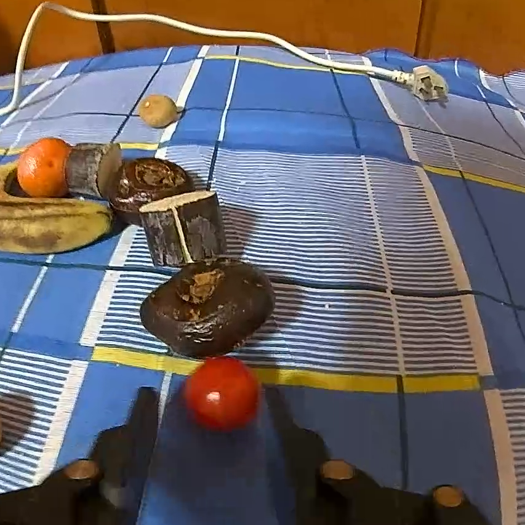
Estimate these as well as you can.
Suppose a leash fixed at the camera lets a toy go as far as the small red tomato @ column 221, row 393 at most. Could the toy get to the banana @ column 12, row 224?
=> no
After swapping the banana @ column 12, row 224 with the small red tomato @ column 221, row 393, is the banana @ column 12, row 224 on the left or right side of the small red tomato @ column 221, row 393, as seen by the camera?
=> right
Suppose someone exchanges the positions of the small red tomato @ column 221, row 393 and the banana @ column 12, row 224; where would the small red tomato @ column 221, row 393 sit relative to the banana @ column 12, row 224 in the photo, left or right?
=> left
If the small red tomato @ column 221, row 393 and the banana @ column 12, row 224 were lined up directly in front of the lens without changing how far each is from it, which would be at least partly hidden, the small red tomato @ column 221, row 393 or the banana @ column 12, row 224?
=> the banana
